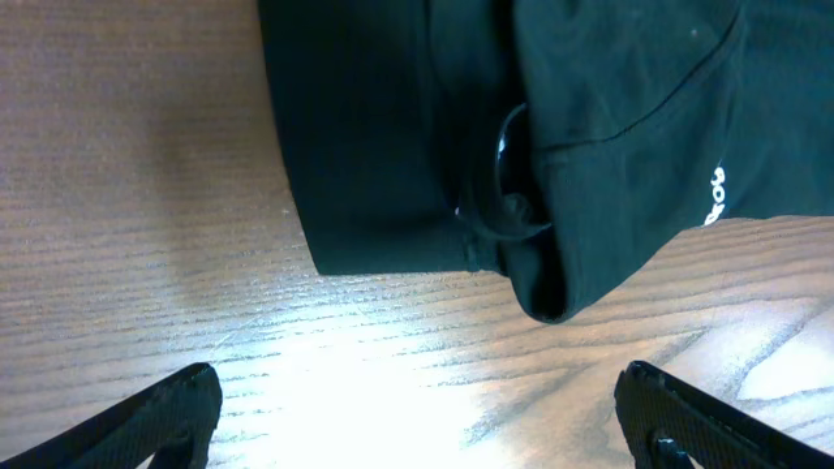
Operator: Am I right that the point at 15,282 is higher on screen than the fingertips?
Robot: yes
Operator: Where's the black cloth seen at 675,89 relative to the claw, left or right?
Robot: right
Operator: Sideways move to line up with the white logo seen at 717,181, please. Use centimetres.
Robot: right 15.6 centimetres
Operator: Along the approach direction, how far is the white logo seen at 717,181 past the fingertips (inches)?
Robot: 5.5 inches
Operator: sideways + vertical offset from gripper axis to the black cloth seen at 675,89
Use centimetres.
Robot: right 13.3 centimetres and up 4.5 centimetres
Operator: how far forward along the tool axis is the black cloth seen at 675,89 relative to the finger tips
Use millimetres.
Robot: 158 millimetres
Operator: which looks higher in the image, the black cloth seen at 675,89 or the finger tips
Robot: the black cloth seen at 675,89
